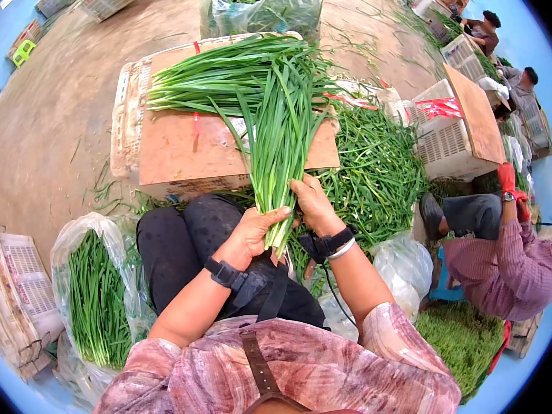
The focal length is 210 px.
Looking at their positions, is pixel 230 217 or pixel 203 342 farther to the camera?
pixel 230 217

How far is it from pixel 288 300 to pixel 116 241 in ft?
1.50

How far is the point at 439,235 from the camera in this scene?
853 mm

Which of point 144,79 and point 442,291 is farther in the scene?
point 442,291

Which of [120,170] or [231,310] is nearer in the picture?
[231,310]

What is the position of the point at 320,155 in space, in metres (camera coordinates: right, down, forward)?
(0.098, -0.112, 0.446)

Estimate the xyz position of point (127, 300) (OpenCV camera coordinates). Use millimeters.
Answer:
(-357, 238, 389)

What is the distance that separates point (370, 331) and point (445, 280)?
1.04m

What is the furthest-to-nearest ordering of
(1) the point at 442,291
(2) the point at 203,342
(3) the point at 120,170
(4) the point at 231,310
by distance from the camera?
1. (1) the point at 442,291
2. (3) the point at 120,170
3. (4) the point at 231,310
4. (2) the point at 203,342

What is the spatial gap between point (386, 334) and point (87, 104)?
141.9 cm

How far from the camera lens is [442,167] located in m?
0.76

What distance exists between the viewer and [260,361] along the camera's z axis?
199mm

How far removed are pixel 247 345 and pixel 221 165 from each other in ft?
1.10

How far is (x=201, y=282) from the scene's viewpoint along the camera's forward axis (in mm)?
301

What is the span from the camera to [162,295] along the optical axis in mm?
345

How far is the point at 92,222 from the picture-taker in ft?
1.43

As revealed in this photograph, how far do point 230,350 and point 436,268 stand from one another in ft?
3.81

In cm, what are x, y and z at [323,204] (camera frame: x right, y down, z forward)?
(7.7, -0.3, 33.6)

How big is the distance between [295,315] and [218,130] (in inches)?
16.60

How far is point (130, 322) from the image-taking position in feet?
1.22

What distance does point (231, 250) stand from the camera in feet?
1.08

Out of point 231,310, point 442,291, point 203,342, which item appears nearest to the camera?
point 203,342

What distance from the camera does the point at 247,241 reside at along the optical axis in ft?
1.12
